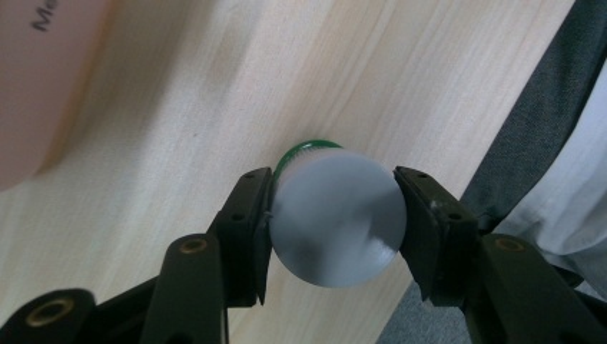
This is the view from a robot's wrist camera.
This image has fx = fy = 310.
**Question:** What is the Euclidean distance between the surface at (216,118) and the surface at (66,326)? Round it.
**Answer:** Approx. 4 in.

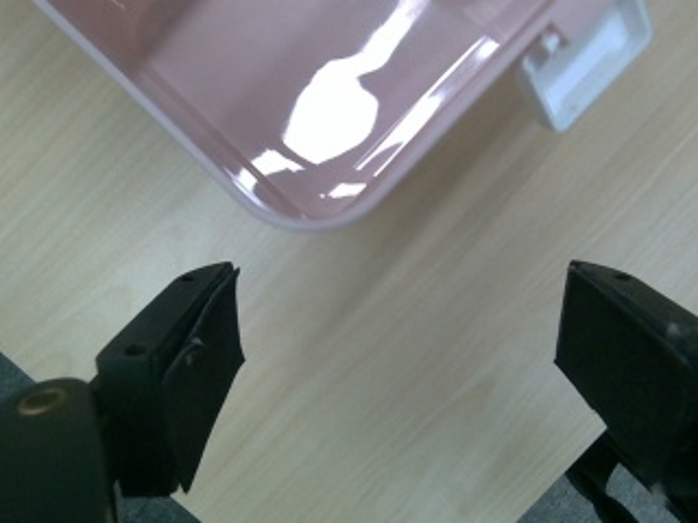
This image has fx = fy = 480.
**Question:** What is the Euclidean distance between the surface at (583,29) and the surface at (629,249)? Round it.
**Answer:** Approx. 7 in.

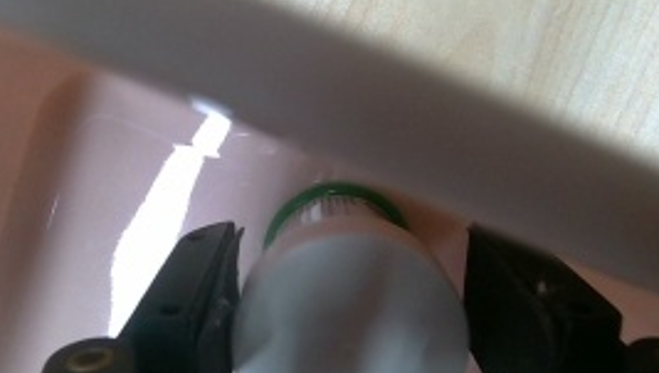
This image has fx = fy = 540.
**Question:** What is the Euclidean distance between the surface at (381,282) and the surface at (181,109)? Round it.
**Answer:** Approx. 3 in.

